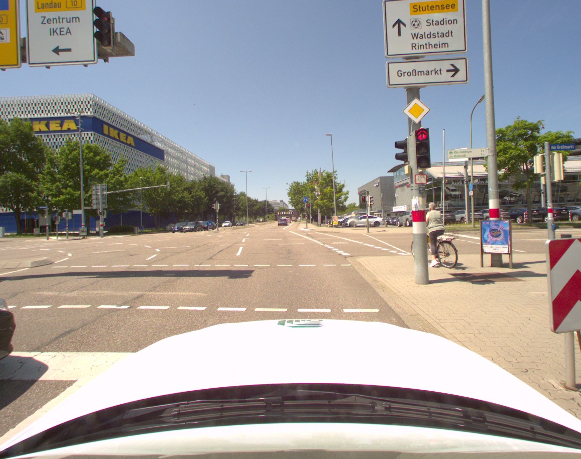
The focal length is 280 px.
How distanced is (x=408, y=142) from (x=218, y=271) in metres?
5.71

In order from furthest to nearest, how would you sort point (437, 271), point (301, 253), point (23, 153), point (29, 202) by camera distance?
point (29, 202), point (23, 153), point (301, 253), point (437, 271)

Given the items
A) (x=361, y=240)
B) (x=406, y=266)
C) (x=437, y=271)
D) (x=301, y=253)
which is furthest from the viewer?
(x=361, y=240)

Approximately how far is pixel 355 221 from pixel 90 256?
25.8 meters

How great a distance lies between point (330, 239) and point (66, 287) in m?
12.8

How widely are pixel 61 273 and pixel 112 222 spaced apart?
67177 mm

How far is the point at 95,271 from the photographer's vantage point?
8.25 meters

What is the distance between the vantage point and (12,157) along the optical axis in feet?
145

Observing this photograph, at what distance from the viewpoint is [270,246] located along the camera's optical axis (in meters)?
13.7

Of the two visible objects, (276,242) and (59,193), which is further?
(59,193)

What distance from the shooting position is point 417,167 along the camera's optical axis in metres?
49.8

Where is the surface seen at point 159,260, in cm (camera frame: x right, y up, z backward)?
(-468, -107, -1020)

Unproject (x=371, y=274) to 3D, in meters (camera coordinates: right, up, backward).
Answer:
(2.06, -1.11, -7.09)

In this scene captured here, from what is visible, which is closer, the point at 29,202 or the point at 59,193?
the point at 59,193

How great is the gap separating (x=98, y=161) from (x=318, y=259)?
50919 mm

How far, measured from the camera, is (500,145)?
65.8 ft

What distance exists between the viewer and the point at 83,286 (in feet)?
21.3

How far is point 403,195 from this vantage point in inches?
2275

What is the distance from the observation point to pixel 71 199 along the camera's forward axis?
42.6 m

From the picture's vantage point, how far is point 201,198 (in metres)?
70.6

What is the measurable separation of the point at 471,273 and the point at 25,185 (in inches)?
2305

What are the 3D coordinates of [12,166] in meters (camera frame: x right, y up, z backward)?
(-43.97, 9.87, -44.96)

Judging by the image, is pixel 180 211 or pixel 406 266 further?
pixel 180 211
